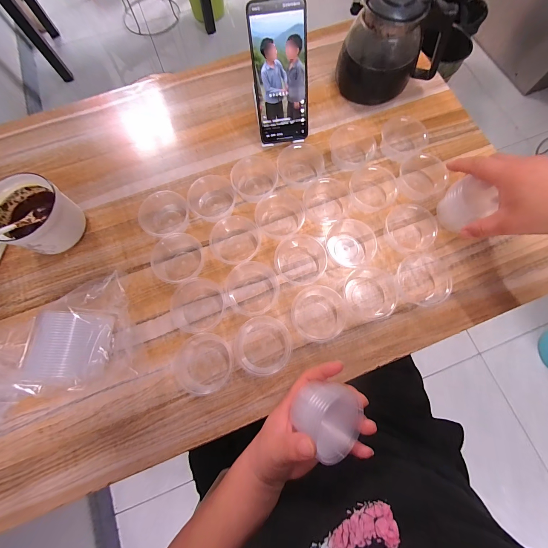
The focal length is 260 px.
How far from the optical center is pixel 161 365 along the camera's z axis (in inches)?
13.11

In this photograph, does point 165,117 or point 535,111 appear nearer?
point 165,117

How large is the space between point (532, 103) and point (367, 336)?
1826 mm

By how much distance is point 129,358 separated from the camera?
0.306 meters

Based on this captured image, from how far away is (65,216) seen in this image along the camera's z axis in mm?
347

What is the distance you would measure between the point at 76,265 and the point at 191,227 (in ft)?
0.568

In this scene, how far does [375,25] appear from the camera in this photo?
0.358 metres

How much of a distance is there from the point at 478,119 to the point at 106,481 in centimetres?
196.8

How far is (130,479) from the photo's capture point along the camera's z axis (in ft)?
2.990

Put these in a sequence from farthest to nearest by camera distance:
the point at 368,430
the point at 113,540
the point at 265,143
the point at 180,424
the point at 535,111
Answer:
the point at 535,111, the point at 113,540, the point at 265,143, the point at 180,424, the point at 368,430

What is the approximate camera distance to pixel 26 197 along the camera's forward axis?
356 mm

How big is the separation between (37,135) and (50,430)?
0.459 m

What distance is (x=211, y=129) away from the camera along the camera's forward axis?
1.428 feet

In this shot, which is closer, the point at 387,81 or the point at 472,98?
the point at 387,81

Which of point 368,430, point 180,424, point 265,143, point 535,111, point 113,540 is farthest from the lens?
point 535,111

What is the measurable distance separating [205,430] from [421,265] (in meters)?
0.363

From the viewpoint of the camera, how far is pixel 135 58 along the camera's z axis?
1.608 metres

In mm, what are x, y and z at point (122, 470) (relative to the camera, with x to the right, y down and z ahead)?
(-176, 229, 298)

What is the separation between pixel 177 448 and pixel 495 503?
3.827ft

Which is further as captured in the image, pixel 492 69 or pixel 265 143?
pixel 492 69

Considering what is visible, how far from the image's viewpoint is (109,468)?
0.996 feet

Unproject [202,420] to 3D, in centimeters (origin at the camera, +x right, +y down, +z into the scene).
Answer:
(-8.9, 18.1, 31.7)

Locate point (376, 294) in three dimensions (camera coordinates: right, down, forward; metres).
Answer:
(0.144, 0.029, 0.357)
